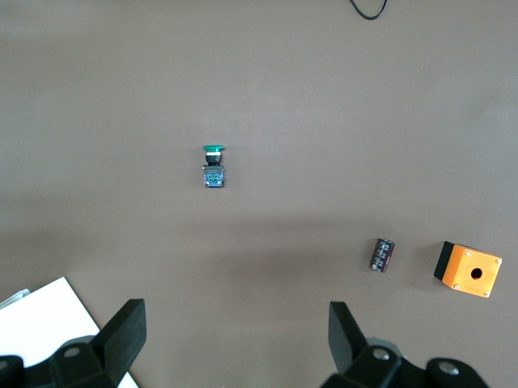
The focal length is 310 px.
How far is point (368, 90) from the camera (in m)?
0.594
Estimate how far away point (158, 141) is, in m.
0.612
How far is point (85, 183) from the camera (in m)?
0.623
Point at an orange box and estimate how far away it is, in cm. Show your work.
Location: (468, 270)
Opposite edges: (460, 290), (474, 248)
Size in pixels = sqrt((474 - 460)**2 + (290 - 248)**2) = 44 px
True size ~ 8.0 cm
Depth = focal length * true size / size in pixels = 310 * 8.0 / 44 = 56.4 cm
